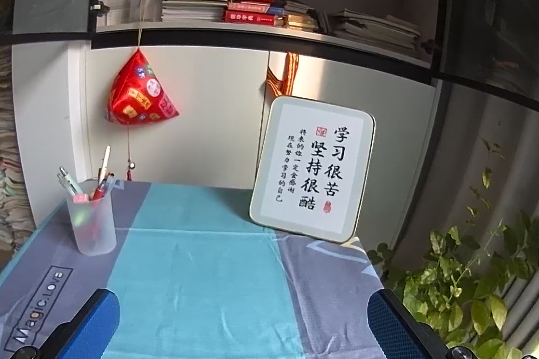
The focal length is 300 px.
Test: the framed calligraphy board width greater than 10cm? Return a boolean.
=> true
The framed calligraphy board is how far from the camera in centimeters? Just the number.
=> 50.7
Who's closer to the camera, the plant or the pens?
=> pens
